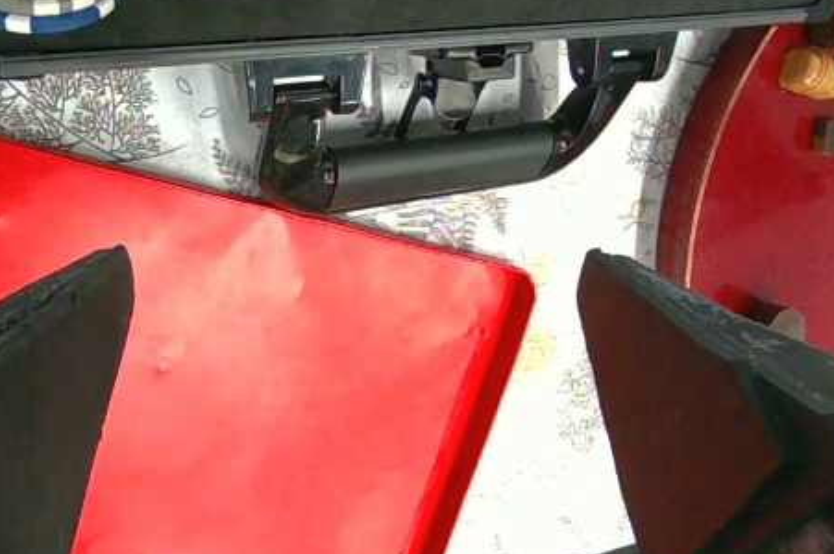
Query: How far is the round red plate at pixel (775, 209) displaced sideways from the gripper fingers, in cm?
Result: right 20.4
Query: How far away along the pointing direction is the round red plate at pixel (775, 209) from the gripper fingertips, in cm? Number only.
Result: 15.7
